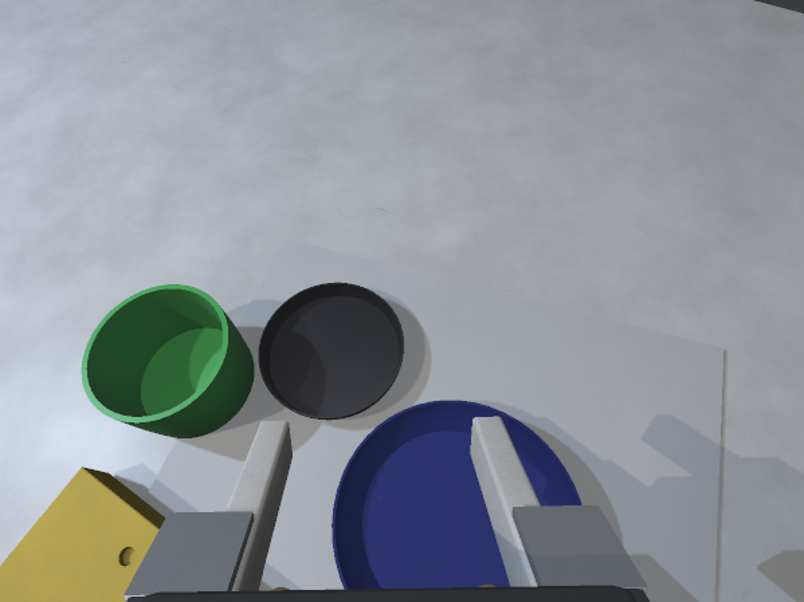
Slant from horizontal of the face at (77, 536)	0 degrees
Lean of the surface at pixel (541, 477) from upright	44 degrees
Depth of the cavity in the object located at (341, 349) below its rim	1.2 cm
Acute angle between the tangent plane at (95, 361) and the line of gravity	1 degree
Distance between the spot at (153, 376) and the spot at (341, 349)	12.3 cm
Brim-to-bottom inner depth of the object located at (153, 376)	4.8 cm
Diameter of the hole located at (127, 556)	0.9 cm
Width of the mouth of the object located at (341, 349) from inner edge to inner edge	8.8 cm
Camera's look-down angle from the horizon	61 degrees
